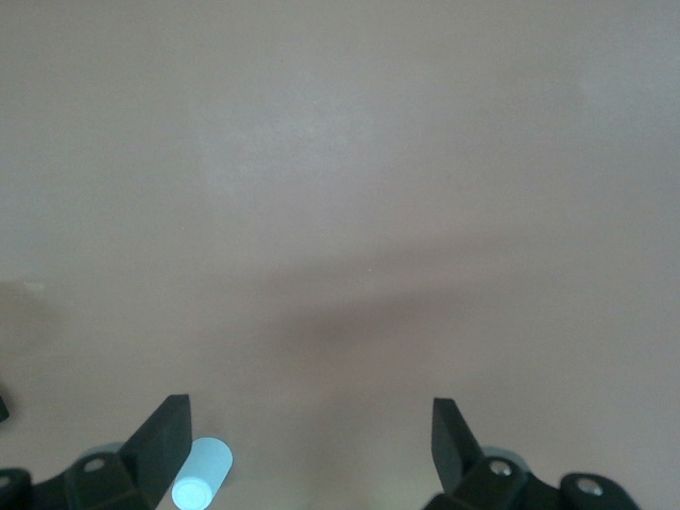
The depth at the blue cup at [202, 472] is fifty-seven centimetres.
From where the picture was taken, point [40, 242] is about fifty-nine centimetres away.
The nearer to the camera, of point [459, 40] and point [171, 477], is point [171, 477].
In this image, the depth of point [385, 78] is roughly fifty-six centimetres.
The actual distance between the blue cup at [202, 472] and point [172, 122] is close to forty-nine centimetres.
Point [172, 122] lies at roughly fifty-seven centimetres from the camera.
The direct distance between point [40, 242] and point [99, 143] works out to seventeen centimetres.
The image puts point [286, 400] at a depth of sixty-four centimetres.
